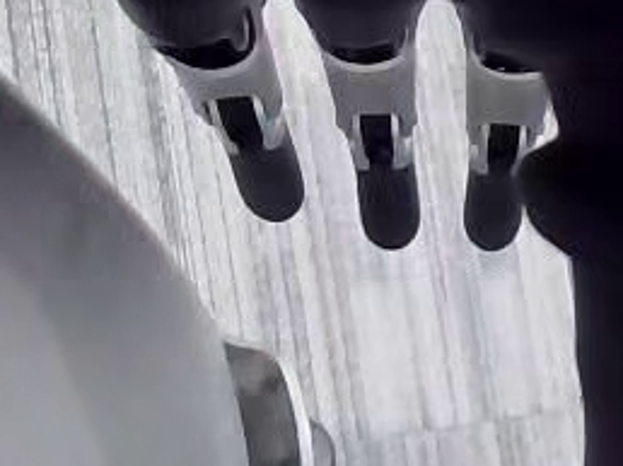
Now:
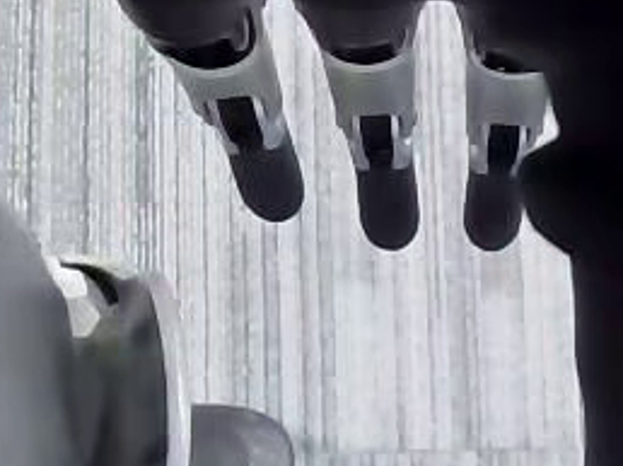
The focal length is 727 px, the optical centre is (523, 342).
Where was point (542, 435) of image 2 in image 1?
[553, 399]
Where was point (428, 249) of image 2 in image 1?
[429, 241]
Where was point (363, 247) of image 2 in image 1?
[367, 245]
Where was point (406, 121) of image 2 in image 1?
on the gripper
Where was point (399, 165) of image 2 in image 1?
on the gripper
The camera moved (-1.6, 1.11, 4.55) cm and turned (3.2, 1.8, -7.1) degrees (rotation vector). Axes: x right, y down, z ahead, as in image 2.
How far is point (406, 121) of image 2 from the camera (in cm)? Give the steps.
In image 1: it moves with the camera, so can't triangulate
Estimated depth ≈ 15.7 cm
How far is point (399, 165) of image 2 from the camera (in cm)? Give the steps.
In image 1: it moves with the camera, so can't triangulate
Estimated depth ≈ 16.9 cm
